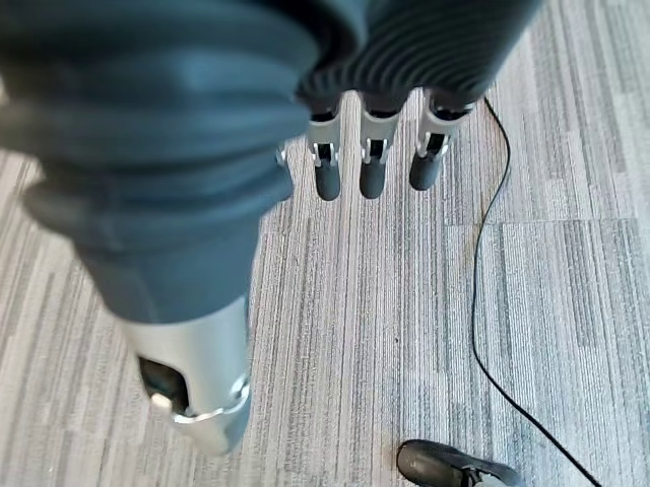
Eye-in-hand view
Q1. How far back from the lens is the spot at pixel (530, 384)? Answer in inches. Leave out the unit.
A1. 21

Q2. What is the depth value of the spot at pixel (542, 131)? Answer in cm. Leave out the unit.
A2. 60

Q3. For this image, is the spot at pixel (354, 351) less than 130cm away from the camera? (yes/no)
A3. yes

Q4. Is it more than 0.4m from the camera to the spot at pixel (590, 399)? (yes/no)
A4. yes

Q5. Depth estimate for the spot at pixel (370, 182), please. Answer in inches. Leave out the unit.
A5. 7

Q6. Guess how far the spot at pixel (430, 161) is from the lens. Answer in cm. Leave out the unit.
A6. 17

